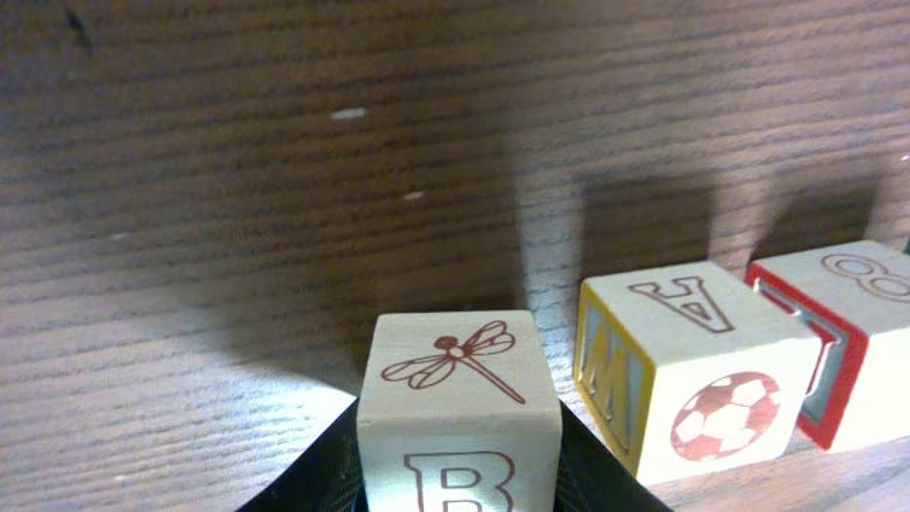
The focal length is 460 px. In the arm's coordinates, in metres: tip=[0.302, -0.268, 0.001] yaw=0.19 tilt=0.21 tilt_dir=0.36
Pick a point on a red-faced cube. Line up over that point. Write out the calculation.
Red-faced cube: pixel (839, 285)
Where the gripper would land: (445, 387)
Gap right in the image ~ 0.076 m
Gap up in the image ~ 0.029 m
Image right, in the arm's axes = (cos(yaw), sin(yaw)) = (cos(0.19), sin(0.19)) = (0.982, 0.189)
Image up, in the arm's axes = (-sin(yaw), cos(yaw)) = (-0.189, 0.982)
Move = gap right * image right + gap up * image up = 0.076 * (0.982, 0.189) + 0.029 * (-0.189, 0.982) = (0.069, 0.043) m
Target = tip + move = (0.302, -0.268) + (0.069, 0.043) = (0.371, -0.225) m
Distance to move = sqrt(0.069**2 + 0.043**2) = 0.081 m
Lined up already (within 0.02 m)? 0.081 >= 0.02, so no
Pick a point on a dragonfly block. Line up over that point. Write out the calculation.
Dragonfly block: pixel (459, 420)
Where the gripper would land: (445, 387)
Gap right in the image ~ -0.003 m
Gap up in the image ~ 0.020 m (measured in the arm's xy plane; from this camera angle, the point appears below the landing spot)
Image right, in the arm's axes = (cos(yaw), sin(yaw)) = (cos(0.19), sin(0.19)) = (0.982, 0.189)
Image up, in the arm's axes = (-sin(yaw), cos(yaw)) = (-0.189, 0.982)
Move = gap right * image right + gap up * image up = -0.003 * (0.982, 0.189) + 0.020 * (-0.189, 0.982) = (-0.007, 0.019) m
Target = tip + move = (0.302, -0.268) + (-0.007, 0.019) = (0.295, -0.249) m
Distance to move = sqrt((-0.007)**2 + 0.019**2) = 0.02025 m
Lined up already (within 0.02 m)? 0.02025 >= 0.02, so no
